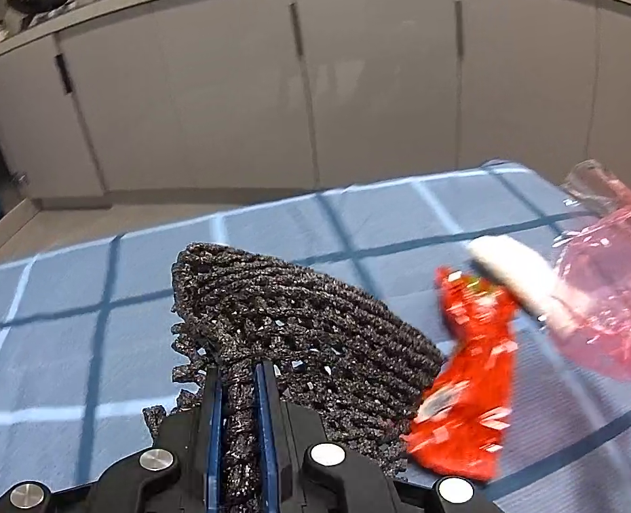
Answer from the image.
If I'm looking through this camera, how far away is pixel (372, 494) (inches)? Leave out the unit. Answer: 2.6
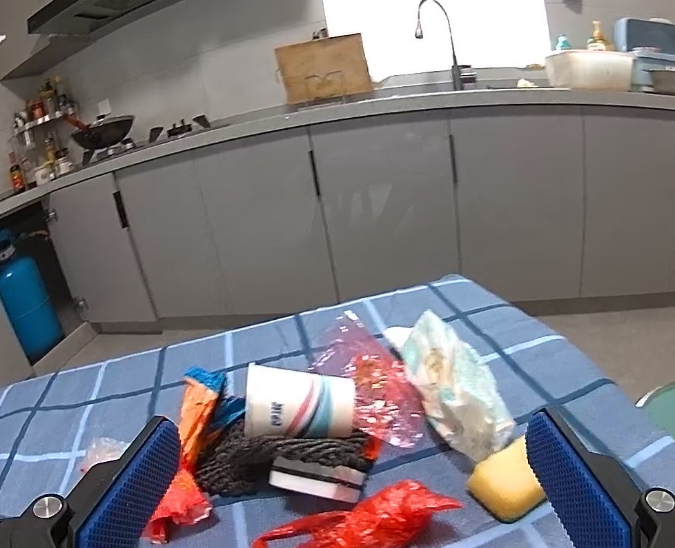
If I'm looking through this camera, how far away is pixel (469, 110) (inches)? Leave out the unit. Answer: 45.5
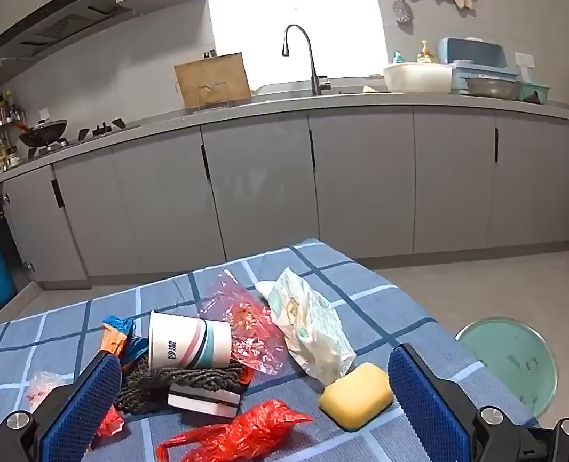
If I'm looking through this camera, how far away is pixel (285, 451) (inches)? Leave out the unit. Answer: 10.4
